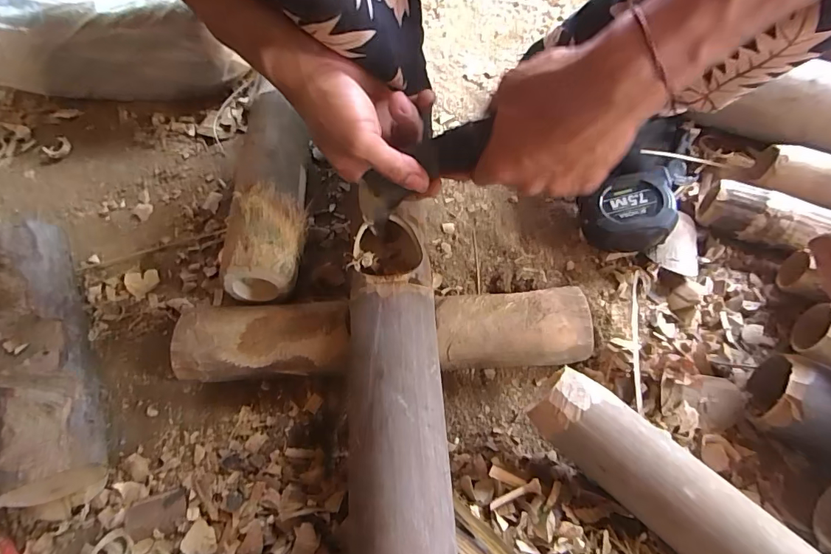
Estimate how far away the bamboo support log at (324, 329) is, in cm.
40.4
